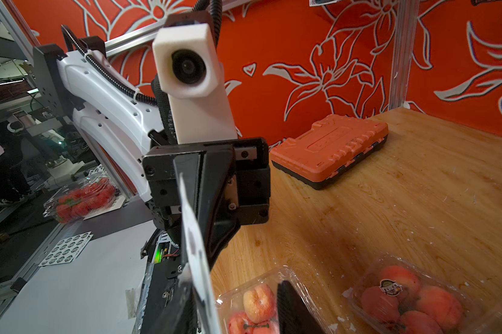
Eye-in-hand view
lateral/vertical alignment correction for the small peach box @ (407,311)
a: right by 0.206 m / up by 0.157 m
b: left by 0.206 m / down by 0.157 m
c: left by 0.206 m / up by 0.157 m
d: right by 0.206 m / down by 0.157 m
d
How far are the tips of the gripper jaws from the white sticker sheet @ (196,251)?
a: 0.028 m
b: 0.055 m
a
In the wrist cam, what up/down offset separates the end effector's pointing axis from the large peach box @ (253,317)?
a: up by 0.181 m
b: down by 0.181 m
b
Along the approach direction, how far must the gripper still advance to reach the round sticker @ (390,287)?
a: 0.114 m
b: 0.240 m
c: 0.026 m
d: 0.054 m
a
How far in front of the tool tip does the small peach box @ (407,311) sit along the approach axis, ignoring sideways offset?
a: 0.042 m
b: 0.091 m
b
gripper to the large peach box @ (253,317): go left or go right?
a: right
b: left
a
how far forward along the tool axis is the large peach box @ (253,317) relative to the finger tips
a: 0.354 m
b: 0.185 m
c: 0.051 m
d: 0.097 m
d
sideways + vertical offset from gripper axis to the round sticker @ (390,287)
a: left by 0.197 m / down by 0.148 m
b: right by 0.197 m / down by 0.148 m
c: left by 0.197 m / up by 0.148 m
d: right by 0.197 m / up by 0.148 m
b
